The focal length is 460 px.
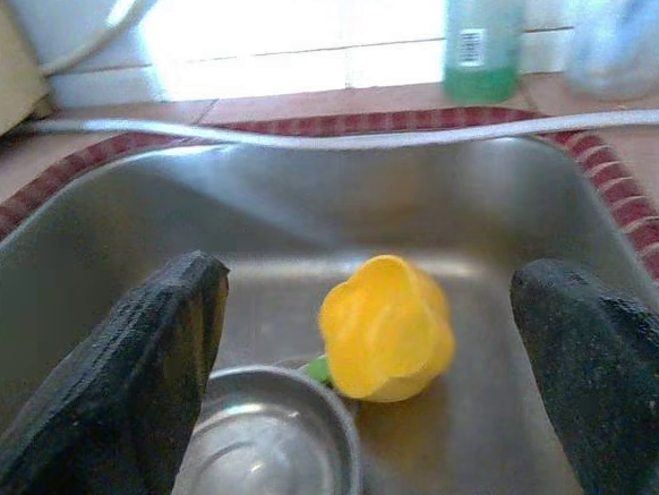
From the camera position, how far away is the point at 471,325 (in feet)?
1.244

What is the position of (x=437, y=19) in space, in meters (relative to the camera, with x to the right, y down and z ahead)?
(0.093, -0.197, 0.392)

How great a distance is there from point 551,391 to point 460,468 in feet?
0.831

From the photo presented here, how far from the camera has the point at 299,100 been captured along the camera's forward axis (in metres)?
0.427

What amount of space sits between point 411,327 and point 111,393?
271 millimetres

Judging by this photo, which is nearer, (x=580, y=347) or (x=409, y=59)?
(x=580, y=347)

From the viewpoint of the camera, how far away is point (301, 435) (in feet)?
1.068

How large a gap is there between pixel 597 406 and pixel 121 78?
49.5cm

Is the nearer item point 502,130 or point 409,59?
point 502,130

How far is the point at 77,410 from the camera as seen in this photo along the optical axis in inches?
2.19

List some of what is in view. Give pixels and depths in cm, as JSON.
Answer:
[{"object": "yellow bowl", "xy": [385, 327], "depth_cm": 32.3}]

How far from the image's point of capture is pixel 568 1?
375 millimetres

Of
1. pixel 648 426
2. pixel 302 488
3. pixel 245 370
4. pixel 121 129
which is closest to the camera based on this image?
pixel 648 426

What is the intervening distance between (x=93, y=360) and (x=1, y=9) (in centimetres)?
49.3

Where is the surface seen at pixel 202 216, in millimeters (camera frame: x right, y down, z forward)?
(-121, -29, 428)

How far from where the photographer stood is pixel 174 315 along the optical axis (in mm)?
73

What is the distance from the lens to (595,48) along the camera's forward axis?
0.334 meters

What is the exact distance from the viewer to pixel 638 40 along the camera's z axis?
0.320 m
